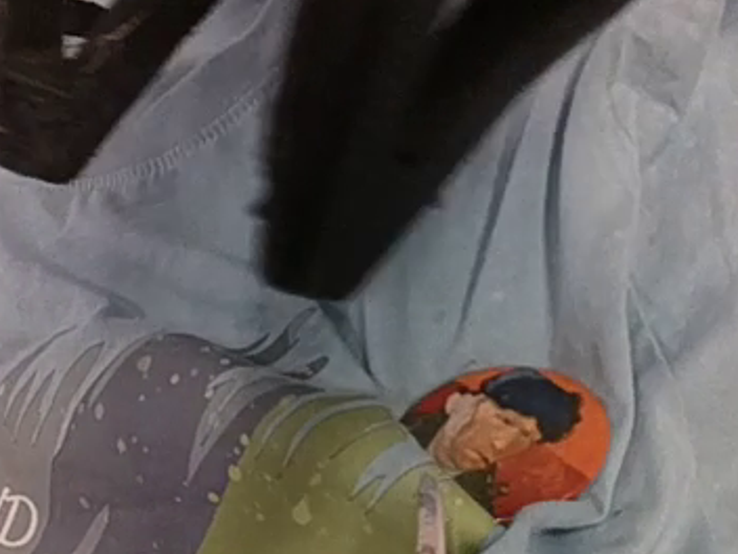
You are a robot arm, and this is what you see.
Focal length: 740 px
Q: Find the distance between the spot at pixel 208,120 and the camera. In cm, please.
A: ~21.0 cm
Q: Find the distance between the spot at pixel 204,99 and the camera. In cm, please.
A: ~21.4 cm
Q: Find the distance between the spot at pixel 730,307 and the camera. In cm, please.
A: ~14.8 cm
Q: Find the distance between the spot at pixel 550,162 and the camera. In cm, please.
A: ~17.5 cm
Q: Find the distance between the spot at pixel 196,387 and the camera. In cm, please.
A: ~16.5 cm
